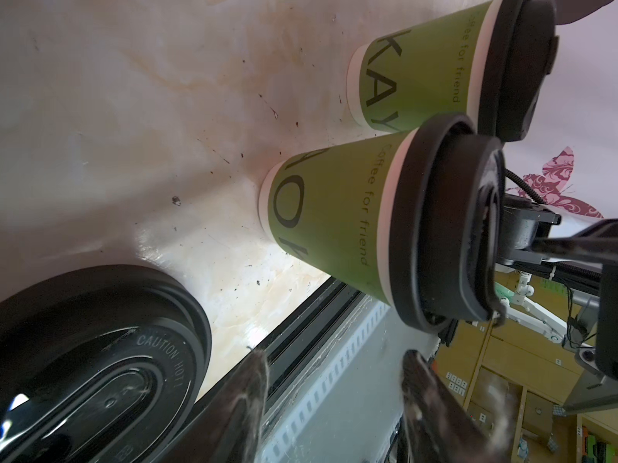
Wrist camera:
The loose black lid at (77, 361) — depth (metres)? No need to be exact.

0.10

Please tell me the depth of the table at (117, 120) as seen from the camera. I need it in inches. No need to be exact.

4

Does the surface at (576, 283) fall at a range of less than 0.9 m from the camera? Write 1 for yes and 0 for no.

1

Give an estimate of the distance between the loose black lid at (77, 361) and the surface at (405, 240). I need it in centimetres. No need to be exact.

12

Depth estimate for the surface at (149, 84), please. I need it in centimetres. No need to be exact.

11

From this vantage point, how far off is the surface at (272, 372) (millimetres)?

222

